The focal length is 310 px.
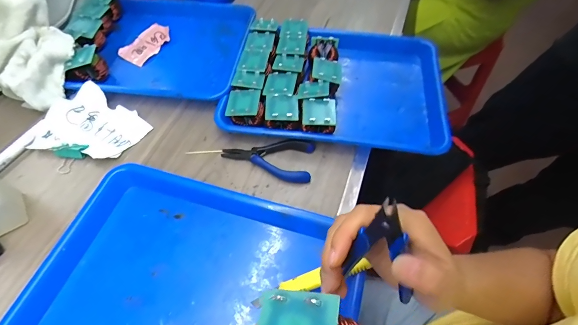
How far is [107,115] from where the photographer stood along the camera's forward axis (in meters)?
0.470

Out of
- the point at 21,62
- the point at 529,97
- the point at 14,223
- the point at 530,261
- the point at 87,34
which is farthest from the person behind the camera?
the point at 529,97

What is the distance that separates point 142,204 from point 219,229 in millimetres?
104

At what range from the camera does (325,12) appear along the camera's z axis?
2.127 feet

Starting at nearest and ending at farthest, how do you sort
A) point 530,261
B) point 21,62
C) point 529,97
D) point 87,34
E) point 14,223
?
point 530,261, point 14,223, point 21,62, point 87,34, point 529,97

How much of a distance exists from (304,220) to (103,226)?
0.793ft

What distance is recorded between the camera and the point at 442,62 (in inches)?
41.14

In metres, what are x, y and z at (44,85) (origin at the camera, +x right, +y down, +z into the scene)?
(-0.375, -0.117, 0.469)

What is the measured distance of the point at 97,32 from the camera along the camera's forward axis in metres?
0.547

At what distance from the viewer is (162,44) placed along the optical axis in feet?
1.888

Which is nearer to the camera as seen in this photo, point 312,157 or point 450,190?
point 312,157

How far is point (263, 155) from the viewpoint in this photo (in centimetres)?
43.3

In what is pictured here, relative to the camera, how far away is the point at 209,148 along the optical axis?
443mm

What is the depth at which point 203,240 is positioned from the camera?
0.368 meters

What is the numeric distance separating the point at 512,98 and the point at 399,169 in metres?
0.283

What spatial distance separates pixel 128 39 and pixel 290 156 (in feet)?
1.349

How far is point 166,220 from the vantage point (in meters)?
0.383

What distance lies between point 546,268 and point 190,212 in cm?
39.5

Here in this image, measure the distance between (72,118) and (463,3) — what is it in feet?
3.197

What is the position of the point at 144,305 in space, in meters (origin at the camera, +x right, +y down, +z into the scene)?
(-0.158, 0.155, 0.333)

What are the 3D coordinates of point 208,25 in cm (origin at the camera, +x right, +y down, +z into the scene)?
(-16.2, -27.4, 61.1)

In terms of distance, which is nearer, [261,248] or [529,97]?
[261,248]

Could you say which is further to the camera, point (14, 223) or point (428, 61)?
point (428, 61)
